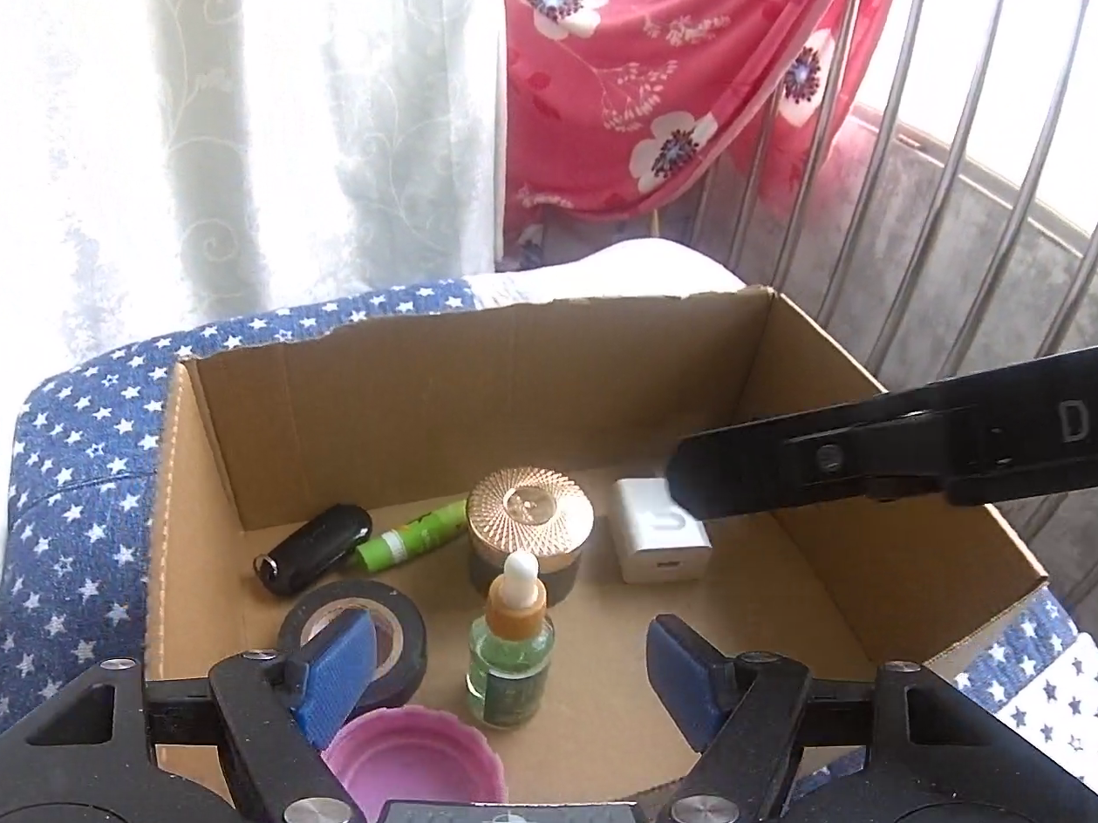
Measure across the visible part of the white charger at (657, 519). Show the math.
Real size: about 5.5 cm
Edges: (650, 478), (670, 582)
Size in the image = sqrt((670 - 650)^2 + (582 - 478)^2) = 106 px
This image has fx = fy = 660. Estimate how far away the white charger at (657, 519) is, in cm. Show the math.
Depth = focal length * real size / size in the image = 660 * 5.5 / 106 = 34.2 cm
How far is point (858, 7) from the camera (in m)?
0.84
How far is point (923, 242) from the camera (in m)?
0.93
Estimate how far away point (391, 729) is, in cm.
24.6
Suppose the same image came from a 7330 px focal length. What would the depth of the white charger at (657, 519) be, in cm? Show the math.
Depth = focal length * real size / size in the image = 7330 * 5.5 / 106 = 380.3 cm
